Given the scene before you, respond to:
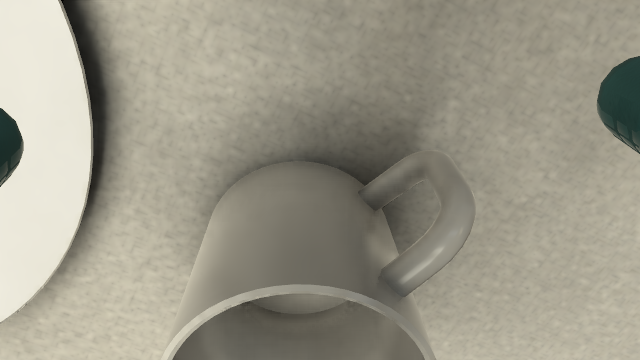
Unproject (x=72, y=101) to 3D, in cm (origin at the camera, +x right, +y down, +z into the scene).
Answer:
(-9.2, -2.9, 20.8)

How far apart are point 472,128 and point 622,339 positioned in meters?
0.15

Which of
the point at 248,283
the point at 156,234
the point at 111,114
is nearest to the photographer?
the point at 248,283

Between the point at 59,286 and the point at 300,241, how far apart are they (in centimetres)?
15.0

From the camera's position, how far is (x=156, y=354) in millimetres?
284

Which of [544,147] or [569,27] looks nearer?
[569,27]

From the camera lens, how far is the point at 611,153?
245 mm

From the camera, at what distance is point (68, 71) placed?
0.668 feet

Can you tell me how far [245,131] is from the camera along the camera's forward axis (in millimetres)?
235

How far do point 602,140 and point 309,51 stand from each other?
132 millimetres

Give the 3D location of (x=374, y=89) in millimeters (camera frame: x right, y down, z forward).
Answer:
(22, -37, 229)

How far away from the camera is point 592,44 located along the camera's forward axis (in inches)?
8.82

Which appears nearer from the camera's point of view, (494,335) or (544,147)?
(544,147)

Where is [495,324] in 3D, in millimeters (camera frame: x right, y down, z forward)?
(89, 73, 284)

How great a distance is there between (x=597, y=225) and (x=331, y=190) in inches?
5.27

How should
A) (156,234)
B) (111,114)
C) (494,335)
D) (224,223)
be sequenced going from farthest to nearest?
(494,335) > (156,234) > (111,114) > (224,223)

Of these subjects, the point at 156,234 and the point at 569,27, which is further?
the point at 156,234

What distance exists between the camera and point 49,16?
7.68 inches

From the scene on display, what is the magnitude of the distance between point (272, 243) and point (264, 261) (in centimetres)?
1.0

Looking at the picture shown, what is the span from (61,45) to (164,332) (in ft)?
0.48

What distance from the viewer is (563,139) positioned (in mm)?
241

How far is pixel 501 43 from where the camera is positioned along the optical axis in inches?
8.76

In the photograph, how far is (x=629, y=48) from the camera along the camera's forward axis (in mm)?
225
